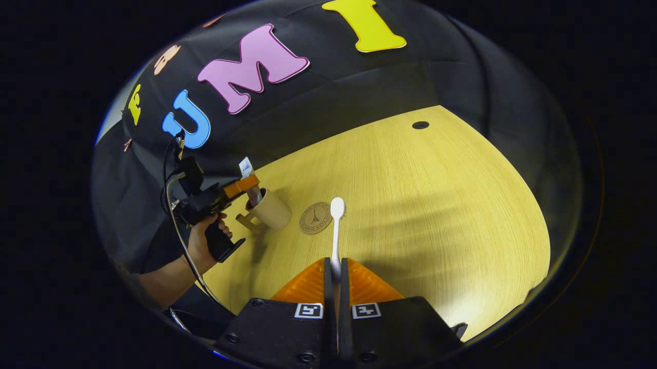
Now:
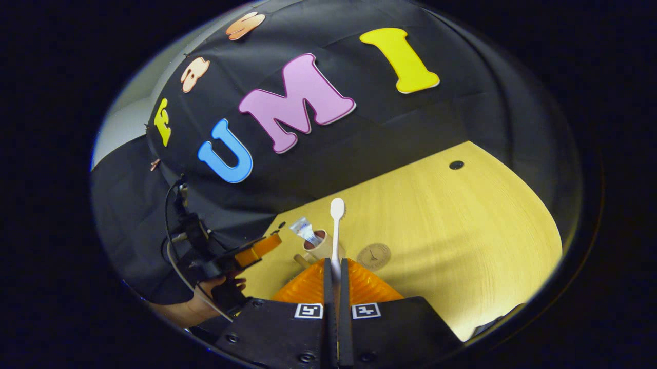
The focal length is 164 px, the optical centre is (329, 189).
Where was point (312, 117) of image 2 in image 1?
[265, 77]
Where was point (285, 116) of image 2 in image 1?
[239, 79]
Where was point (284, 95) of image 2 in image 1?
[239, 61]
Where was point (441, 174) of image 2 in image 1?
[401, 133]
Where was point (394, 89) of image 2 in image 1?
[353, 49]
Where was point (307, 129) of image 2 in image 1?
[259, 88]
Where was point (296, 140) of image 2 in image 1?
[250, 99]
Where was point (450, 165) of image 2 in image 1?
[414, 124]
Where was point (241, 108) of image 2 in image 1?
[199, 78]
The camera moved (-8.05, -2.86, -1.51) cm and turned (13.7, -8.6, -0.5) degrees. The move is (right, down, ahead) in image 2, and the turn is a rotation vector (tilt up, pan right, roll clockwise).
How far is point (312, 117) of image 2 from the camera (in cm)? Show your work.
In image 1: (265, 77)
Lens distortion: too large to triangulate
Depth ≈ 52.9 cm
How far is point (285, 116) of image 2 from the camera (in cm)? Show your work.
In image 1: (239, 79)
Lens distortion: too large to triangulate
Depth ≈ 53.3 cm
